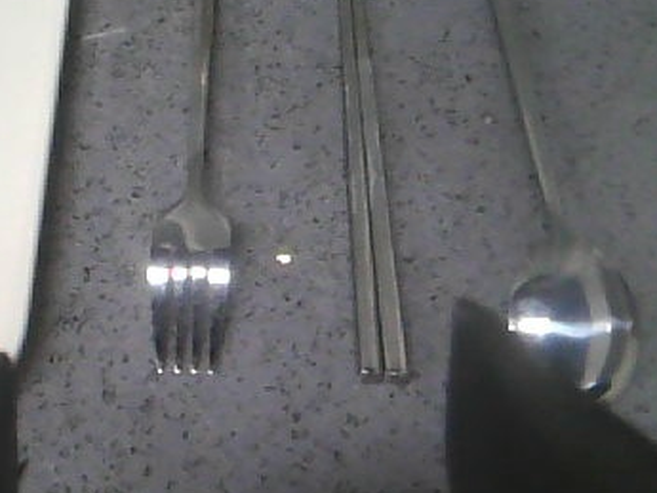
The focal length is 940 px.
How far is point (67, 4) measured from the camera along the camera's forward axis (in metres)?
0.313

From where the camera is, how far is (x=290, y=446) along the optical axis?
262mm

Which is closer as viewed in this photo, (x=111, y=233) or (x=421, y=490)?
(x=421, y=490)

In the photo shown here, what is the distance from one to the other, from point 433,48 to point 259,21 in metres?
0.062

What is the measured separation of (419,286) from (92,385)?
100 mm

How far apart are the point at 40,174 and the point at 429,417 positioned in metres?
0.135

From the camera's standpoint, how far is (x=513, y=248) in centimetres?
29.7

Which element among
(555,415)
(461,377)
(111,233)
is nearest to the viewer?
(555,415)

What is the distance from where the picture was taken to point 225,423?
26.3 centimetres

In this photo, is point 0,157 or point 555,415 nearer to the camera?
point 555,415

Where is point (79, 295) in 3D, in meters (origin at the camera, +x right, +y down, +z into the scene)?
(-0.074, 0.015, 0.275)

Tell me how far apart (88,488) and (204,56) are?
0.148m

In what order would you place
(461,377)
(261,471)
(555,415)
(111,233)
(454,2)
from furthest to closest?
(454,2) → (111,233) → (261,471) → (461,377) → (555,415)

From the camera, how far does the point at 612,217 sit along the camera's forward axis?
30.6 centimetres

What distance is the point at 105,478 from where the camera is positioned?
0.830 ft

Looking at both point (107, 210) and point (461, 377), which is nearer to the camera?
point (461, 377)

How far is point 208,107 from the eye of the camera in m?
0.311

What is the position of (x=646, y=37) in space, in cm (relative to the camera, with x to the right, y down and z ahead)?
(11.1, -7.4, 34.2)

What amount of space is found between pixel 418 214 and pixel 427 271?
0.020m

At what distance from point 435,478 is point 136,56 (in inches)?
6.60

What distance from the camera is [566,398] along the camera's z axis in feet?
0.324

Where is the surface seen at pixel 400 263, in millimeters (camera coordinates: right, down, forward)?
(22, 5, 291)

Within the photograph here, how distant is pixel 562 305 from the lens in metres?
0.288
